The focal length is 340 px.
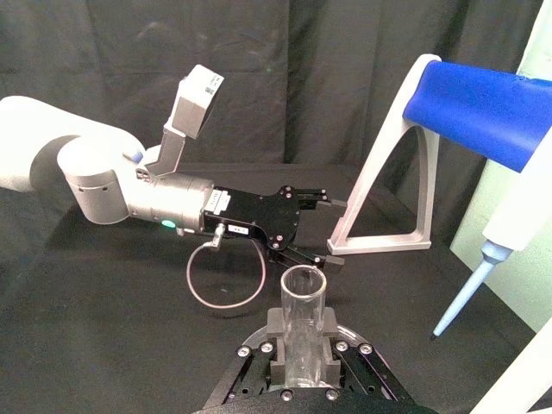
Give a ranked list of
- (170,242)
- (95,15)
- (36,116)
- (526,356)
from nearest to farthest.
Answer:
(526,356) → (36,116) → (170,242) → (95,15)

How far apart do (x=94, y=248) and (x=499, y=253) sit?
47.2cm

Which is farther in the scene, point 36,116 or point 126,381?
point 36,116

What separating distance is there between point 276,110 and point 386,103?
0.254 meters

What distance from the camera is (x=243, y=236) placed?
358mm

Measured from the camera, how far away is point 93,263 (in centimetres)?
44.2

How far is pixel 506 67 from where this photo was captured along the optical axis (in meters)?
0.723

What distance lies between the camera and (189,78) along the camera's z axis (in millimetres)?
252

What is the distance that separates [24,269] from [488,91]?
0.553 metres

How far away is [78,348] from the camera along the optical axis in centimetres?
33.2

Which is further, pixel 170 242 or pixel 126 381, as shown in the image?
pixel 170 242

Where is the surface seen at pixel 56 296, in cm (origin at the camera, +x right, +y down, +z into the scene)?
(-25.2, 10.2, 38.8)

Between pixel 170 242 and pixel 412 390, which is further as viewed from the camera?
pixel 170 242

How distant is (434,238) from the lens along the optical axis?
0.569m

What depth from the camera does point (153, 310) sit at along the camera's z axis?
1.251ft

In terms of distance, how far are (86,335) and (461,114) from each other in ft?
1.444

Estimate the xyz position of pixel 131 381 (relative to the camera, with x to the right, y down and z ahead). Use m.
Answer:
(-0.131, 0.159, 0.307)

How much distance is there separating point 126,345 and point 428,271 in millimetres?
404

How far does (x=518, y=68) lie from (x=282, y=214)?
0.709 metres

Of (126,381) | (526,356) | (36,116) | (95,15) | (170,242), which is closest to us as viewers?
(526,356)

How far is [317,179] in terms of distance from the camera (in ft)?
2.467

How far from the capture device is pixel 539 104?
0.261 m

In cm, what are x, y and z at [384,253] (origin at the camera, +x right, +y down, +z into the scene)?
(16.8, 7.0, 52.3)
